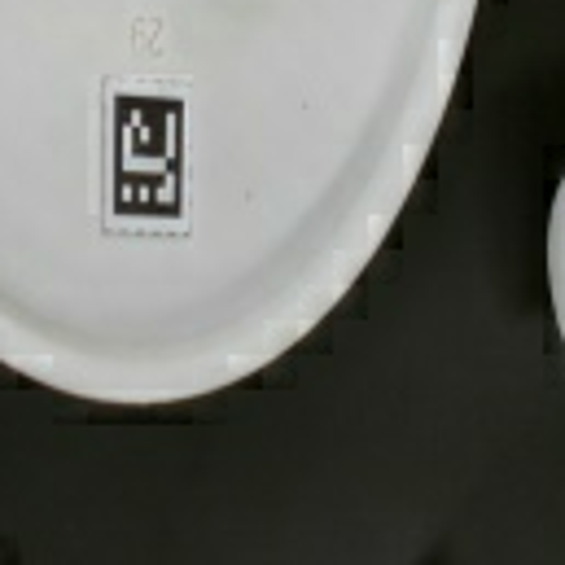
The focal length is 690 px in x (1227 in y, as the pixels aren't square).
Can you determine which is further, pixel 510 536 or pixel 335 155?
pixel 510 536

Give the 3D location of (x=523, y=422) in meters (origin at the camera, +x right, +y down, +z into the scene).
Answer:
(0.084, 0.027, 0.245)

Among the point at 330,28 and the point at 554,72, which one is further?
the point at 554,72

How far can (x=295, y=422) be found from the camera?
8.87 inches

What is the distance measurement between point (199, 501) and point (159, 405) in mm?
22

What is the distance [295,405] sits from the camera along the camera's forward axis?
0.225m

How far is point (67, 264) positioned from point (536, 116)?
0.154 metres

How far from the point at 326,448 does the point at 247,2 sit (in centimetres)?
8.5

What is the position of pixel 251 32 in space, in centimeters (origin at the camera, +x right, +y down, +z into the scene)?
(-0.9, -4.2, 20.6)

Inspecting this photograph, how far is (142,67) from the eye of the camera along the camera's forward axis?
0.200 m

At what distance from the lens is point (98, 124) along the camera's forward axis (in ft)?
0.651

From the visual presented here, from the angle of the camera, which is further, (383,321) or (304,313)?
(383,321)

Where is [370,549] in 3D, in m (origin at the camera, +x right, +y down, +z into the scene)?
(0.030, 0.051, 0.236)

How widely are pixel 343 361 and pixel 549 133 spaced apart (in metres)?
0.083

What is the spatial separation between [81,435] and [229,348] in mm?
50

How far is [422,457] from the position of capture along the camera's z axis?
0.237 metres

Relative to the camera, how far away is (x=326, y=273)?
215 mm

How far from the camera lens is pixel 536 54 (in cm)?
23.1

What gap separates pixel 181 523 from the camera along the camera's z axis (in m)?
0.220

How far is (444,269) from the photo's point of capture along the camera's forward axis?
231 millimetres
